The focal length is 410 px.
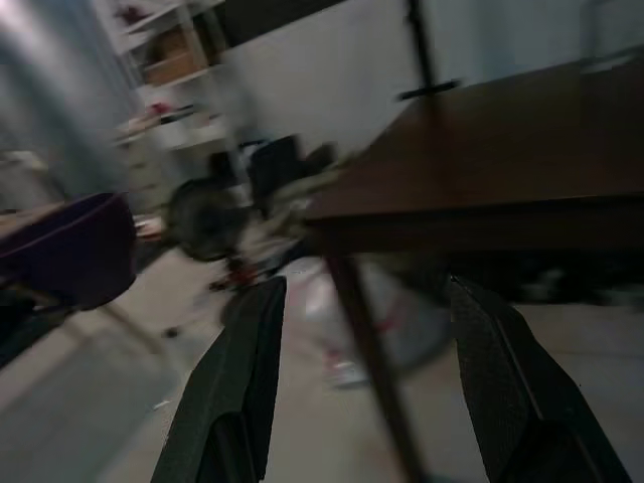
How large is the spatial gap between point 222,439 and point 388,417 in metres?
0.726

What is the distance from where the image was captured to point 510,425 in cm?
7.4

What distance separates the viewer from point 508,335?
78mm

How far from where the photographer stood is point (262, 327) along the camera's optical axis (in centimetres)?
8.2

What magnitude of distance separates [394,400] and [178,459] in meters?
0.707

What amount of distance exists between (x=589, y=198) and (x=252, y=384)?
1.201 feet

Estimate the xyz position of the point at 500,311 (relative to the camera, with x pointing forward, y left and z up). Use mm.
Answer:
(88, -39, -16)

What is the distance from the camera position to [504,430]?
0.077 m

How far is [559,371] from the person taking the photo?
0.080 metres

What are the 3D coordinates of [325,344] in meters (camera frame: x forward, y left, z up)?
(1.177, -0.015, -0.310)

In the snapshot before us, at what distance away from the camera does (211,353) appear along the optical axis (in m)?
0.080

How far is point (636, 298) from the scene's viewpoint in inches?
36.05

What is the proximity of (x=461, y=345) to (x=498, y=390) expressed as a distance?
0.123 feet

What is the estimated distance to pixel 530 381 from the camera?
0.070 metres

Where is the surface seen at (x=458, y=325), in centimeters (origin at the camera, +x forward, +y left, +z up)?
(10.2, -3.5, -2.2)

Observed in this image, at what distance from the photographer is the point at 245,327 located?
8.2cm
